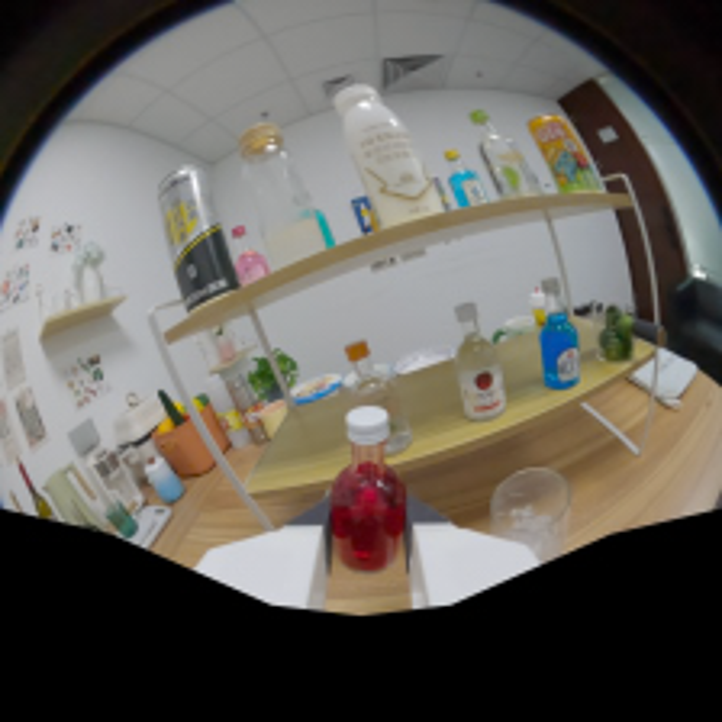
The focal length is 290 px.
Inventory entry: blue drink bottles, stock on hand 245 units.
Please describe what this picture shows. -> A wide-angle view from a gripper shows a two-level shelf of bottles and cans on a wooden table, with other household items against a white wall behind it.
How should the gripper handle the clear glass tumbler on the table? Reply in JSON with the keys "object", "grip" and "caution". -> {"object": "clear glass tumbler", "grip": "close gently around the sides", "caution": "it may be breakable, so avoid squeezing hard or knocking it over"}
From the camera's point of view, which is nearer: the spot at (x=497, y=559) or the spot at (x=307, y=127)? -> The spot at (x=497, y=559), I think.
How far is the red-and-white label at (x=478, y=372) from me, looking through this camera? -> The red-and-white label at (x=478, y=372) sits about 20.8 cm away.
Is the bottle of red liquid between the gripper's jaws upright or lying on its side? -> Upright
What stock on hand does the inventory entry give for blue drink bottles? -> The entry gives a stock on hand of 245 units.
